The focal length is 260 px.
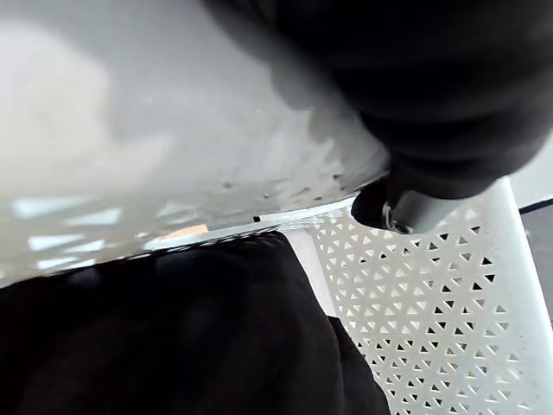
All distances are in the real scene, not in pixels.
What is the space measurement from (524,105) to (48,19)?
0.072 m

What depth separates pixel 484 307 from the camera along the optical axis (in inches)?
5.61

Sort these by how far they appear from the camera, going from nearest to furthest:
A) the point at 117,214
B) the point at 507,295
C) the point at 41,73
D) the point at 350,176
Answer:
1. the point at 41,73
2. the point at 117,214
3. the point at 350,176
4. the point at 507,295

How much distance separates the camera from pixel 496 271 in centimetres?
13.8

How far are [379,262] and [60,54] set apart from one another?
0.672 feet

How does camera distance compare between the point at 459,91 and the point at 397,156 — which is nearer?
the point at 459,91

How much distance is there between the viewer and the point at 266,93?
0.159 feet

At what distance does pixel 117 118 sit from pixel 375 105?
0.046m

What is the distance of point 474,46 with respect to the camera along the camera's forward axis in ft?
0.121

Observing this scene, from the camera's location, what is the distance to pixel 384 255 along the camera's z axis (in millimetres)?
197

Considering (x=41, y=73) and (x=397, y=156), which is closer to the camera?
(x=41, y=73)

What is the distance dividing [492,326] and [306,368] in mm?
113

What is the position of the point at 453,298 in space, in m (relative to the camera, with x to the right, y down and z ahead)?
(0.104, 0.050, 0.155)

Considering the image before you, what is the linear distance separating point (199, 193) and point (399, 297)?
0.175 m

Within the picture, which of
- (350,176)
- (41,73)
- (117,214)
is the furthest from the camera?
(350,176)

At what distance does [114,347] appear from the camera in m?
0.100

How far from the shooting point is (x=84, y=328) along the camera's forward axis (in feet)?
0.331

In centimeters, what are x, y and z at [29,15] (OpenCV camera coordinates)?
(-3.2, -2.6, 3.2)

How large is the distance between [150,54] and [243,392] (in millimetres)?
105

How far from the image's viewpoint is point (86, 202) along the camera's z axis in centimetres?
5.5

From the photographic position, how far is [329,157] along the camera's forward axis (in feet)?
0.229

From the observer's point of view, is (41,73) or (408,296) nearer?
(41,73)

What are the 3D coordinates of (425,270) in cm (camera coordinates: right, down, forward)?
(9.5, 3.6, 17.0)
